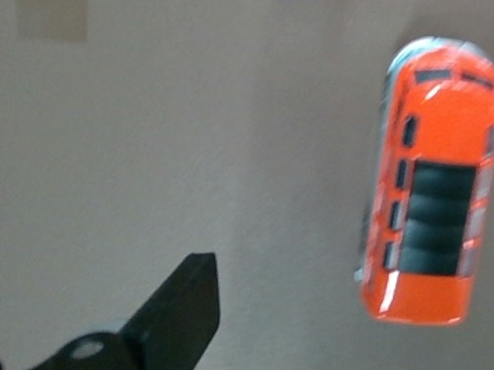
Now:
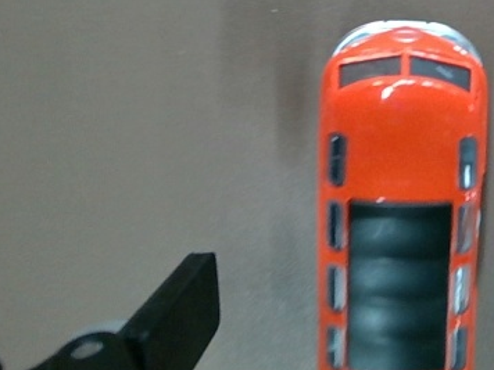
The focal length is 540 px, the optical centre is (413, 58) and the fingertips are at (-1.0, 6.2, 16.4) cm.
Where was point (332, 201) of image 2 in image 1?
[401, 158]
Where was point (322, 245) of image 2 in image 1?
[389, 186]
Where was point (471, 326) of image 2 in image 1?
[475, 249]
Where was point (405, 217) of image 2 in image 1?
[447, 171]
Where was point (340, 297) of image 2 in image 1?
[398, 221]
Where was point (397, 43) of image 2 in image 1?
[449, 58]
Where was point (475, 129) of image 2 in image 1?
out of view
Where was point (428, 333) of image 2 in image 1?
[450, 249]
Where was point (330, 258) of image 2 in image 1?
[395, 195]
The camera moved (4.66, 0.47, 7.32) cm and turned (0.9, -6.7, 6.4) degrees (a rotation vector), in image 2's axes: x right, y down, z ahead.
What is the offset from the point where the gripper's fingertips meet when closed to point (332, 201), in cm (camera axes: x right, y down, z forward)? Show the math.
Match in image 1: (401, 158)
Lens distortion: small
Corrected for the turn = (401, 158) rotated by (-0.9, 6.7, -6.4) degrees = (476, 165)
Parallax in x = 476 - 332 = 144 px
Pixels from centre = 476 - 413 = 63 px
Depth = (focal length * move right - pixels from centre * move ahead) / parallax = (540 * 4.66 - 63 * 7.32) / 144 = (2516.4 - 461.16) / 144 = 2055.24 / 144 = 14.3 cm
Right of the camera = (x - centre x) * depth / focal length = (332 - 413) * 14.3 / 540 = -2.1 cm
Down from the camera = (y - centre y) * depth / focal length = (201 - 58) * 14.3 / 540 = 3.8 cm
Offset = (right, down, depth) - fingertips = (-2.1, 3.8, 14.3) - (-1.0, 6.2, 16.4) = (-1.1, -2.4, -2.1) cm
If I closed now, would that point be between the fingertips? no
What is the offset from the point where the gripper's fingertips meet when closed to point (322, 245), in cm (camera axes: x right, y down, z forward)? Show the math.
Match in image 1: (389, 186)
Lens distortion: small
Corrected for the turn = (389, 186) rotated by (-0.9, 6.7, -6.4) degrees = (467, 194)
Parallax in x = 467 - 322 = 145 px
Pixels from centre = 467 - 413 = 54 px
Depth = (focal length * move right - pixels from centre * move ahead) / parallax = (540 * 4.66 - 54 * 7.32) / 145 = (2516.4 - 395.28) / 145 = 2121.12 / 145 = 14.6 cm
Right of the camera = (x - centre x) * depth / focal length = (322 - 413) * 14.6 / 540 = -2.5 cm
Down from the camera = (y - centre y) * depth / focal length = (245 - 58) * 14.6 / 540 = 5.1 cm
Offset = (right, down, depth) - fingertips = (-2.5, 5.1, 14.6) - (-1.0, 6.2, 16.4) = (-1.5, -1.1, -1.8) cm
If I closed now, would that point be between the fingertips? maybe
